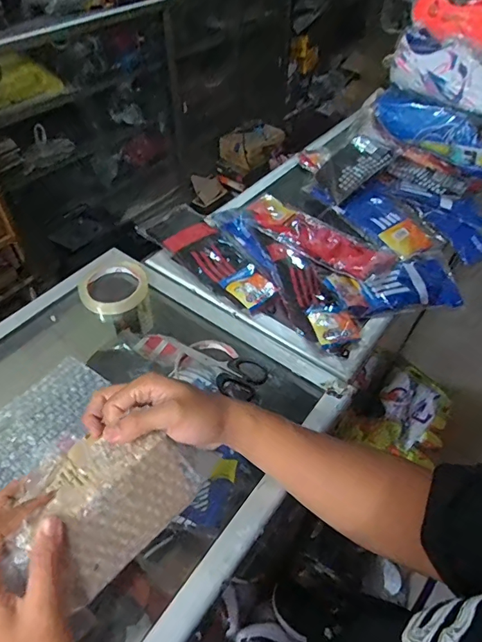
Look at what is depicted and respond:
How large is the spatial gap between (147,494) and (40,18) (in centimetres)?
184.7

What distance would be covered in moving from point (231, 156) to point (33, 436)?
218.9cm

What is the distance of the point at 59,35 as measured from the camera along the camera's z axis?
5.351 feet

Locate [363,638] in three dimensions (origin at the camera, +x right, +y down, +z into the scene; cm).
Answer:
(26.9, 69.9, 97.4)

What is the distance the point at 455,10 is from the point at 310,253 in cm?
63.6

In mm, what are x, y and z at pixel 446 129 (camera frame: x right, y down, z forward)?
(391, -365, 842)

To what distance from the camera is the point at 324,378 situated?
56.9 cm

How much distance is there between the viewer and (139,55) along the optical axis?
1925 mm

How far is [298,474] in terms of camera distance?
447 millimetres

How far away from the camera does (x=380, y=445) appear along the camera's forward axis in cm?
131.4

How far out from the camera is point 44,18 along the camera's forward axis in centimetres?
160.4

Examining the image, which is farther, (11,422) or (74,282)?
(74,282)

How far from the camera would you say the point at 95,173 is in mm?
2068

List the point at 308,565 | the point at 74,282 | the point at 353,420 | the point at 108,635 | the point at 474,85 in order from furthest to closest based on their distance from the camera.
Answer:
the point at 353,420, the point at 308,565, the point at 474,85, the point at 74,282, the point at 108,635

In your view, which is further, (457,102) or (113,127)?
(113,127)

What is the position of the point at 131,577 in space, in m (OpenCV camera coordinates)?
(-0.137, 0.320, 0.552)

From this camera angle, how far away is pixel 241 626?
1.00 metres

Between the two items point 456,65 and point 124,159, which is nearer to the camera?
point 456,65

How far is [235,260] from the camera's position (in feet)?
2.36

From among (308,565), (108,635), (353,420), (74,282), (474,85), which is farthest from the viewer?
(353,420)

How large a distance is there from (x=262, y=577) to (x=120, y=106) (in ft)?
6.29

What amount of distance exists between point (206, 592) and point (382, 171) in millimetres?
739

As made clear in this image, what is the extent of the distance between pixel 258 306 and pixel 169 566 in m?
0.36
